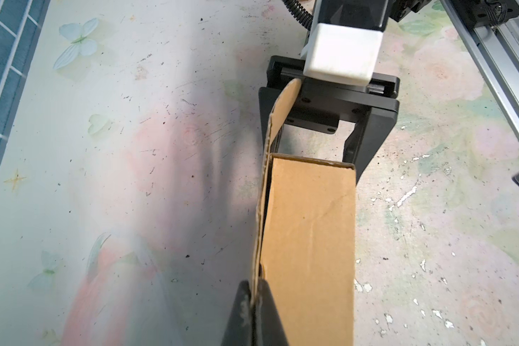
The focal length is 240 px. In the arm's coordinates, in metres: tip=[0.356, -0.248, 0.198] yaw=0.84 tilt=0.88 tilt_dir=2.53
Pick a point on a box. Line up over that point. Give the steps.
Box: at (304, 250)
Spot straight below the gripper: (273, 273)
Offset right in the image ≈ 0.025 m
Offset up in the image ≈ 0.014 m
Image right, in the arm's axes = (cos(yaw), sin(yaw)) = (cos(0.84), sin(0.84)) = (0.667, 0.745)
Image up, in the arm's axes = (-sin(yaw), cos(yaw)) = (-0.745, 0.667)
Move = offset right × image right + offset up × image up = 0.025 × (0.667, 0.745) + 0.014 × (-0.745, 0.667) = (0.006, 0.028) m
Goal = tip + move = (0.356, -0.248) + (0.006, 0.028) = (0.362, -0.220) m
Length of the move = √(0.006² + 0.028²) = 0.029 m
Lined up already (within 0.02 m)? 0.029 ≥ 0.02, so no
